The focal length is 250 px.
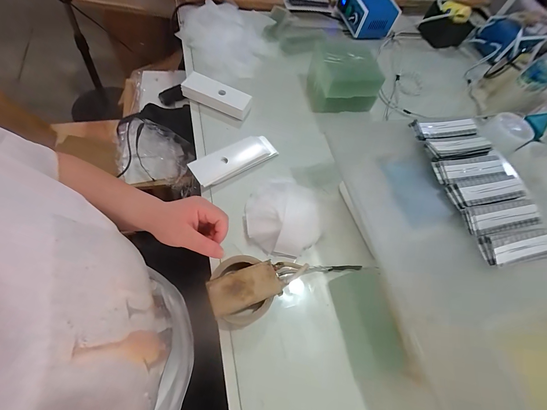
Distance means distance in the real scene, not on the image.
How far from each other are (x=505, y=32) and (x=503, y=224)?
0.863 metres

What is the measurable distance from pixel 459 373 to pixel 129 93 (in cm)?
117.6

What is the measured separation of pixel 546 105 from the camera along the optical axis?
0.648 metres

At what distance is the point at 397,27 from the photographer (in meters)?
0.795

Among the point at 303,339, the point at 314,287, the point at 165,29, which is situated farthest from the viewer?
the point at 165,29

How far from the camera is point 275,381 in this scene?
34.3cm

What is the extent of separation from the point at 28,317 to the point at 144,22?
1587 millimetres

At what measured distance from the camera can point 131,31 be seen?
4.231 feet

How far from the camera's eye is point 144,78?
86.7 cm

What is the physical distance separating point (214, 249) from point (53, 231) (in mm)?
160

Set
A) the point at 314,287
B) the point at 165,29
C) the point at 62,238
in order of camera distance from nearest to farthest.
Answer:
1. the point at 62,238
2. the point at 314,287
3. the point at 165,29

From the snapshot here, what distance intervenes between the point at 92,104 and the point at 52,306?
1.715 meters

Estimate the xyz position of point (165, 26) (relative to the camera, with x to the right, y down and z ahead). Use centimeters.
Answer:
(-55.2, -91.0, 126.5)

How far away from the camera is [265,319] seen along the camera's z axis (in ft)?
1.238

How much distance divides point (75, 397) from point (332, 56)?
0.667m

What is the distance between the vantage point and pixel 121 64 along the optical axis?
1320 mm

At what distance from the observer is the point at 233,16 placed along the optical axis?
68.4 cm

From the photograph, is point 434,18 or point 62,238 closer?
point 62,238

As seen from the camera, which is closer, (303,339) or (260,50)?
(303,339)

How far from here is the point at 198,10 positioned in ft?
2.252

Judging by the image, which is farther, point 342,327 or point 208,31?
point 208,31

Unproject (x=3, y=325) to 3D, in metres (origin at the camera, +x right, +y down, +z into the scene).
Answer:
(-0.189, 0.084, 0.174)

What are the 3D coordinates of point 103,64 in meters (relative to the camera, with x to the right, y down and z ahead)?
(-0.915, -0.759, 1.342)
